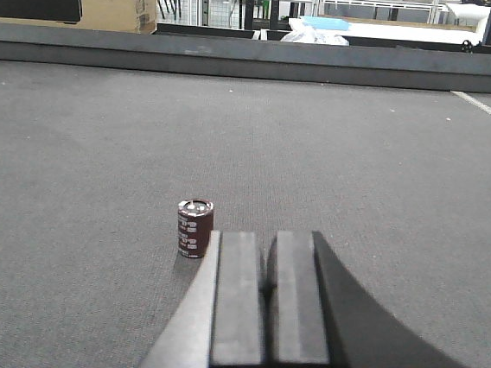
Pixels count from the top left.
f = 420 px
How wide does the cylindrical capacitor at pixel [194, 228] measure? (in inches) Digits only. 1.2
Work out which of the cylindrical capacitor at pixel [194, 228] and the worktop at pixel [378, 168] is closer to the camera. cylindrical capacitor
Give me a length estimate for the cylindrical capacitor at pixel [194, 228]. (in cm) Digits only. 5.2
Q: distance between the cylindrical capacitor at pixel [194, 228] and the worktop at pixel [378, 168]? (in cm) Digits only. 29.4
